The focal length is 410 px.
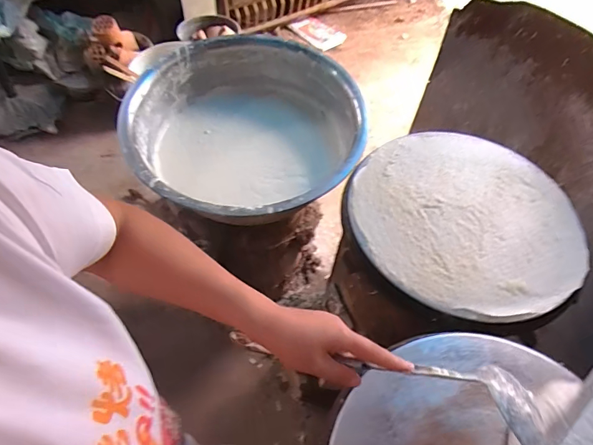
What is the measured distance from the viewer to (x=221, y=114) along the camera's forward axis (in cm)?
118.7

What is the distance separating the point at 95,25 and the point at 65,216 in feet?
7.670

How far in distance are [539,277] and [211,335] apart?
1130 mm

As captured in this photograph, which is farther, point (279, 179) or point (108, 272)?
point (279, 179)

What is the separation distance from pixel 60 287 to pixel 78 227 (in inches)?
2.38

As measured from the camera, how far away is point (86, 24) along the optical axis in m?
2.319

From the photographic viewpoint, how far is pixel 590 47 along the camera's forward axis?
2.635 feet

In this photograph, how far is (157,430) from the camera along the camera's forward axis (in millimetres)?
330

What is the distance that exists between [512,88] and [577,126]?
0.181 metres

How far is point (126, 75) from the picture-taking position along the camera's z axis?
131.0cm

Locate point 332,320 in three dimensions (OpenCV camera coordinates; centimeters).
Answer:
(3.6, 10.0, 41.7)

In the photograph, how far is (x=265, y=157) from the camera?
1031mm

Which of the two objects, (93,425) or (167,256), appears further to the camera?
(167,256)

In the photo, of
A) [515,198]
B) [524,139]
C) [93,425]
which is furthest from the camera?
[524,139]

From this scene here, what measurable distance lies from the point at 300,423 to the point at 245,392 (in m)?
0.214

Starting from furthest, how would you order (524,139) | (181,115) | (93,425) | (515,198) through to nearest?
(181,115)
(524,139)
(515,198)
(93,425)

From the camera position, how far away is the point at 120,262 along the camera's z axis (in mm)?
406

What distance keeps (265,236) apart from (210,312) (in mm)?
728

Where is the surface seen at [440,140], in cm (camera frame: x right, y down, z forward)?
(26.9, -15.3, 77.1)

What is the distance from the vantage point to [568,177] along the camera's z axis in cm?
89.9

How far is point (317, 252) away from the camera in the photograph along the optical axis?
5.182 ft

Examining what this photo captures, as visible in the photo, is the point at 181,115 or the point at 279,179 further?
the point at 181,115

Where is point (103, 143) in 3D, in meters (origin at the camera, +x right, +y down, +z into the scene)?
(-1.049, -0.431, 2.230)
